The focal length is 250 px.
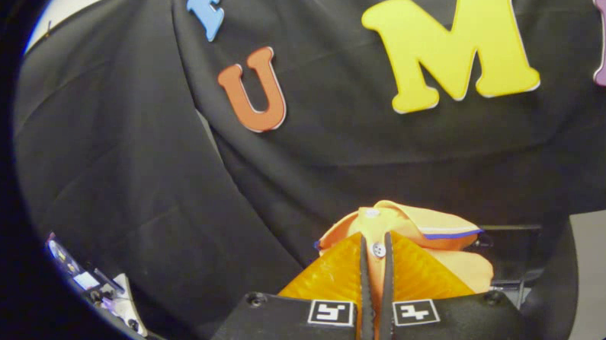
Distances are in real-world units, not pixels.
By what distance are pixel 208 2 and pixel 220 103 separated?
48.1 cm

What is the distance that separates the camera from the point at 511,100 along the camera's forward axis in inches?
14.89

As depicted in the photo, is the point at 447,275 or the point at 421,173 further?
the point at 421,173

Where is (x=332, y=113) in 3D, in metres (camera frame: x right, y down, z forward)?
(0.081, -0.182, 0.675)

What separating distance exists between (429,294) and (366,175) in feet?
2.247

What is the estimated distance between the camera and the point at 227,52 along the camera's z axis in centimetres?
77.7

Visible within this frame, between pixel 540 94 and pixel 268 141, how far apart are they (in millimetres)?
862

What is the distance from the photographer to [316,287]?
9.5 centimetres

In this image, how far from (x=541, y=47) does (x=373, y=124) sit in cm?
49.2

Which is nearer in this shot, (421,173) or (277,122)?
(421,173)

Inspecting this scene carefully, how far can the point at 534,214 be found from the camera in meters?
0.498

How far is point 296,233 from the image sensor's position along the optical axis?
1.143m

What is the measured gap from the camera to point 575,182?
366 mm

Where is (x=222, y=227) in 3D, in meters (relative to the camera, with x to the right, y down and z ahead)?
(-0.358, 0.284, 0.992)

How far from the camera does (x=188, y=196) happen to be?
0.900 metres

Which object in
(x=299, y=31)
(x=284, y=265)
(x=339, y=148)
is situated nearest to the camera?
(x=299, y=31)

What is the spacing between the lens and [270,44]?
662mm
